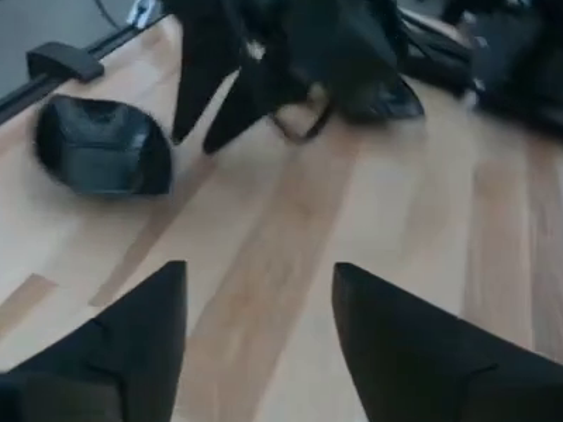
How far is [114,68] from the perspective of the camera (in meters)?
0.377

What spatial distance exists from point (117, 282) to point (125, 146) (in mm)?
88

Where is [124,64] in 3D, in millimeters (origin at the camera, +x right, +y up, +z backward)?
(-138, 130, -386)

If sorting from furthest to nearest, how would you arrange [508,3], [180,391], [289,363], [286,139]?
[508,3] > [286,139] > [289,363] > [180,391]

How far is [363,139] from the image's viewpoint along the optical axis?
38.1 cm

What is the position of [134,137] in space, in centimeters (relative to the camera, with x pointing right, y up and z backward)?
(-9.4, 4.7, -28.3)

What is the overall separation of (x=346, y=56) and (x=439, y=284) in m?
0.149

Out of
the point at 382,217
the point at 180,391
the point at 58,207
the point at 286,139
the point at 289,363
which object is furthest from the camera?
the point at 286,139

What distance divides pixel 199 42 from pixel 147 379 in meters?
0.230

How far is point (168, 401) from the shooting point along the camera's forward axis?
0.084 meters

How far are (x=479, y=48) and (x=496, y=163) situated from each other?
14.2 cm

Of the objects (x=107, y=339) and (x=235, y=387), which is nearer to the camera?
(x=107, y=339)

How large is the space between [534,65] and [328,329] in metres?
0.348

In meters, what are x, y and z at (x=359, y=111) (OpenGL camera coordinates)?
(0.066, 0.086, -0.407)

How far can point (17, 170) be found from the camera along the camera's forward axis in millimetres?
274

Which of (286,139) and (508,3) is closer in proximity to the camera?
(286,139)

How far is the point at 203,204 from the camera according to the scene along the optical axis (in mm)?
292

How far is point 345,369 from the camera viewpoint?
0.237 m

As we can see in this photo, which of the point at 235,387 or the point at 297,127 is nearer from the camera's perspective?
the point at 235,387

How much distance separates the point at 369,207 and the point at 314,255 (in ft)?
0.211

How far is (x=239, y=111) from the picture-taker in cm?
30.0

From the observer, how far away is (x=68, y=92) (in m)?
0.341

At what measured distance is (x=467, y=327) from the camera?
77mm
